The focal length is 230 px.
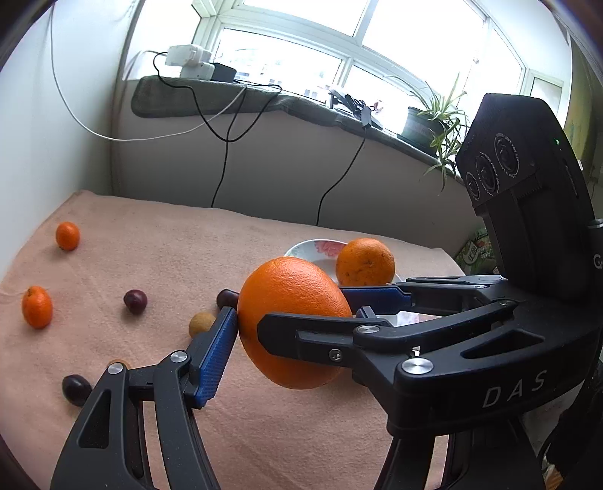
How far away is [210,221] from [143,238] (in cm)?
10.0

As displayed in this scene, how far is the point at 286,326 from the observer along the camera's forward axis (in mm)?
86

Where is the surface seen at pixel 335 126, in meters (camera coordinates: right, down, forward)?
(0.080, -0.253, 0.421)

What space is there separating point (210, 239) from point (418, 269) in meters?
0.367

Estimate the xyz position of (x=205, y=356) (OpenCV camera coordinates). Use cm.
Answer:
(-3.4, 3.9, 7.6)

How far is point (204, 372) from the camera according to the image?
69 mm

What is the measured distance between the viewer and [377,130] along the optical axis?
442mm

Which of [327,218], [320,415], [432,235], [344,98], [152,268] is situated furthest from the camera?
[432,235]

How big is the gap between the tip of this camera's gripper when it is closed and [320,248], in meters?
0.179

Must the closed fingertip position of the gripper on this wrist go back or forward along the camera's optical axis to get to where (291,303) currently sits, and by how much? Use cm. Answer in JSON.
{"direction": "back", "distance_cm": 2.7}

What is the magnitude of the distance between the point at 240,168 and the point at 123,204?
0.238 meters

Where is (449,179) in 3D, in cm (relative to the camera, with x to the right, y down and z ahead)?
(45.0, -21.1, 55.4)

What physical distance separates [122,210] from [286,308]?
315 millimetres

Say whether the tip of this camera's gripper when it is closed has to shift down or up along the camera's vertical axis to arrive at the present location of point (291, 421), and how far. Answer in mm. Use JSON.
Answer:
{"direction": "down", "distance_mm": 101}

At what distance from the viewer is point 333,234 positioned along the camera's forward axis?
400mm

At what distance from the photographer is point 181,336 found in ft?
0.587

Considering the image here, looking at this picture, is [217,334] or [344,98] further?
[344,98]

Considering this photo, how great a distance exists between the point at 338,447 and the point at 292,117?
0.492 m

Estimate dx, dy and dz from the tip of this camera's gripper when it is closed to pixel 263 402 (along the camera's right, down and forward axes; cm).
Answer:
(-2.7, 8.6, 2.5)

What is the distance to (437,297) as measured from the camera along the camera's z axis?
11.6 centimetres

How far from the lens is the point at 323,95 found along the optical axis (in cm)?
103.7

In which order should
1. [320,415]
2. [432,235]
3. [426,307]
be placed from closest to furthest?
[426,307] → [320,415] → [432,235]

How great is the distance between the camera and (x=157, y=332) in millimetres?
172

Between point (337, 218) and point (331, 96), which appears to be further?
point (331, 96)

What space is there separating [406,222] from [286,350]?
644 millimetres

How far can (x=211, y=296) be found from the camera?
0.733 feet

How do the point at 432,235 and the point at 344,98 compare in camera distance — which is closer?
the point at 344,98
